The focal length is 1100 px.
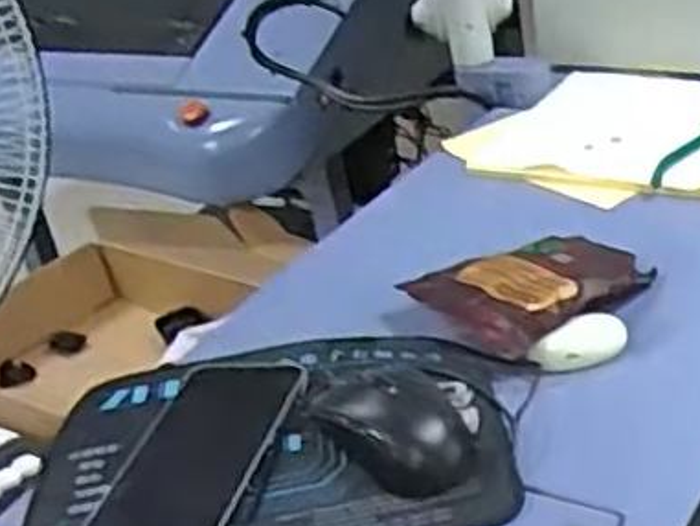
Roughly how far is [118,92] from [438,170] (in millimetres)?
867

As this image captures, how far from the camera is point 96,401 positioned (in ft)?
2.339

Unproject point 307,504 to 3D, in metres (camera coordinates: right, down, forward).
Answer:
(-0.021, 0.126, 0.580)

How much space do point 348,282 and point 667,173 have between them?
261 mm

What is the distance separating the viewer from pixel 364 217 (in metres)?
0.877

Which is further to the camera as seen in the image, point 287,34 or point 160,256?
point 287,34

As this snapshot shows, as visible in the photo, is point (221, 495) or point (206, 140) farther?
point (206, 140)

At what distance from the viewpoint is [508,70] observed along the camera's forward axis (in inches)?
40.64

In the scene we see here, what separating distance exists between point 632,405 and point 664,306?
4.72 inches

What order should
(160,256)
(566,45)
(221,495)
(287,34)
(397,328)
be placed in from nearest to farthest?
(221,495), (397,328), (566,45), (160,256), (287,34)

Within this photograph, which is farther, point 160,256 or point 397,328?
point 160,256

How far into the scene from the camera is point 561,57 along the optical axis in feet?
3.487

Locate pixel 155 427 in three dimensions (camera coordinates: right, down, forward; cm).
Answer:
(-11.0, 9.5, 65.7)

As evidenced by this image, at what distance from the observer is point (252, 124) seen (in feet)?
5.397

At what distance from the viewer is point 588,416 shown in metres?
0.604

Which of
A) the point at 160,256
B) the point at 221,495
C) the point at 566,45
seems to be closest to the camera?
the point at 221,495

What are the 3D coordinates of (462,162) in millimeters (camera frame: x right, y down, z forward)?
(94, -84, 918)

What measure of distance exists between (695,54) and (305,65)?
70.4cm

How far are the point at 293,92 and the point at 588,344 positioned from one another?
38.62 inches

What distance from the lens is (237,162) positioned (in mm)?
1680

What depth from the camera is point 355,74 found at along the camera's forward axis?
1687 millimetres

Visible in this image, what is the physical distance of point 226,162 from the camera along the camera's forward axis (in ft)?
5.521

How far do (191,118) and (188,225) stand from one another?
0.742ft
